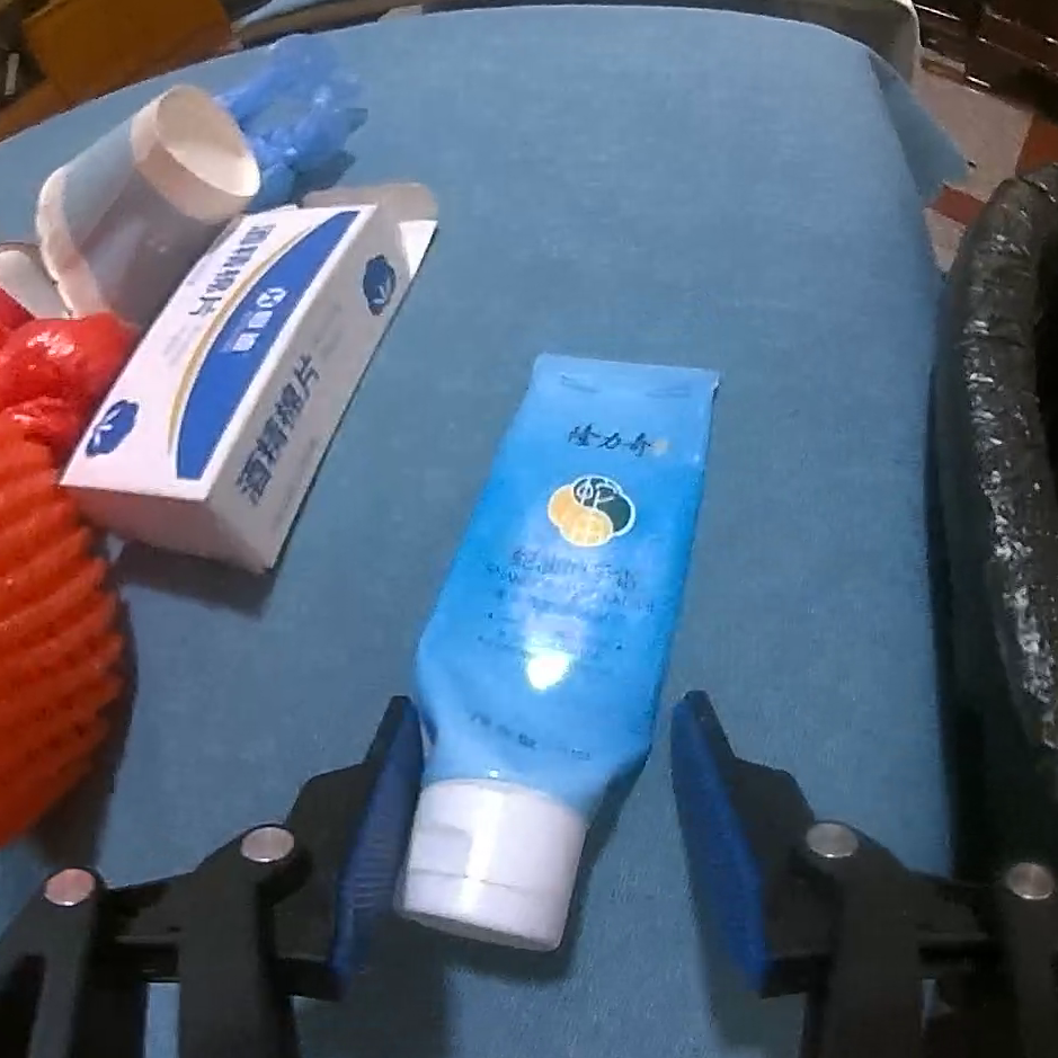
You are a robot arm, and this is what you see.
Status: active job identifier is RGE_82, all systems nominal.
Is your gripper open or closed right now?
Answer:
Open
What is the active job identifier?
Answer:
The active job identifier is RGE_82.
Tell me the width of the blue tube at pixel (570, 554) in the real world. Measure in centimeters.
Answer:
4.4 centimetres
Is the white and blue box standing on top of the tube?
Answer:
No
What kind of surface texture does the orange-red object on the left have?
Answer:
Ridged
